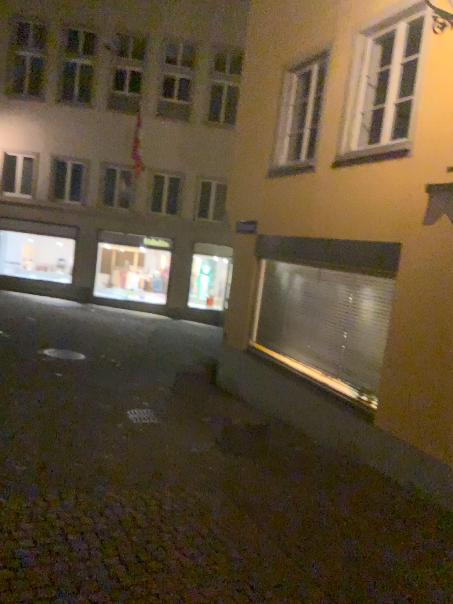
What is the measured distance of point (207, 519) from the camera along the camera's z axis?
147 inches

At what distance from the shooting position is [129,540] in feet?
10.8

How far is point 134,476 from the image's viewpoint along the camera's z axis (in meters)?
4.34

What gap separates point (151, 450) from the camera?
4980 mm

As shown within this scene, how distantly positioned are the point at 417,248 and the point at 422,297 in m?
0.49

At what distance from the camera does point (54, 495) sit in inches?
150

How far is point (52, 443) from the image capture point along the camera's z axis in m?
4.82

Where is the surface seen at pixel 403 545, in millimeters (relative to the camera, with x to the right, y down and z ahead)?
(1273, 1787, 3625)

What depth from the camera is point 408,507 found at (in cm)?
424

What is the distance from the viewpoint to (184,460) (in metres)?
4.85

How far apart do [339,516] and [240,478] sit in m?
0.96

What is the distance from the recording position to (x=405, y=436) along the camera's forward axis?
4816mm

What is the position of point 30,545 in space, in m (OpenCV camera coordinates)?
(-1.19, 1.53, 3.10)

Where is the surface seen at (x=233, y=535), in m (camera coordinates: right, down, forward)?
(0.06, 1.68, 3.54)
